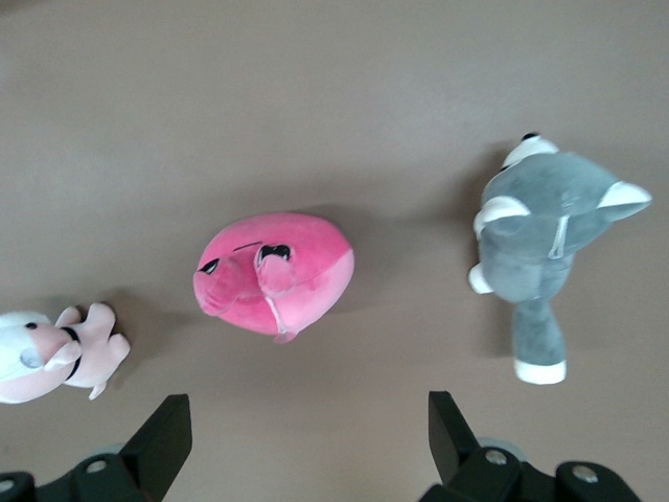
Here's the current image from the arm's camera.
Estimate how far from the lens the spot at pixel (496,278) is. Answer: Looks like 478 millimeters.
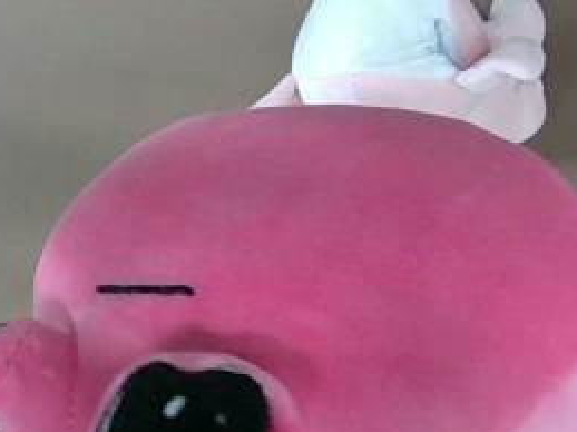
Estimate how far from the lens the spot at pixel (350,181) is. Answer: Looks like 225 millimeters.
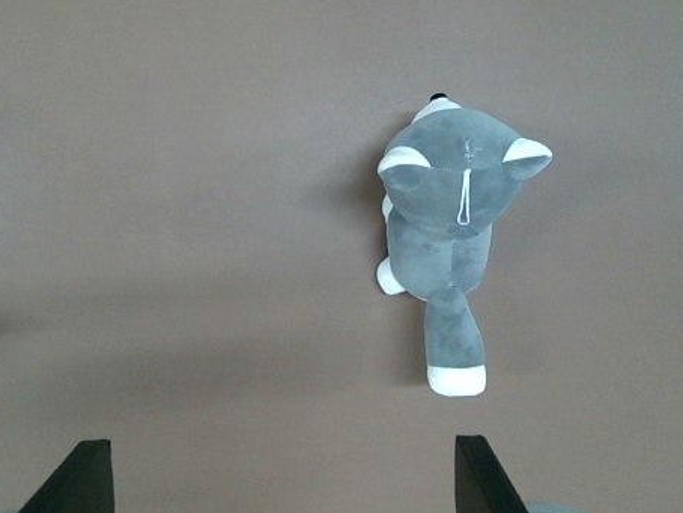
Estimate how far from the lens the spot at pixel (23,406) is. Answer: Looks like 616 millimeters.
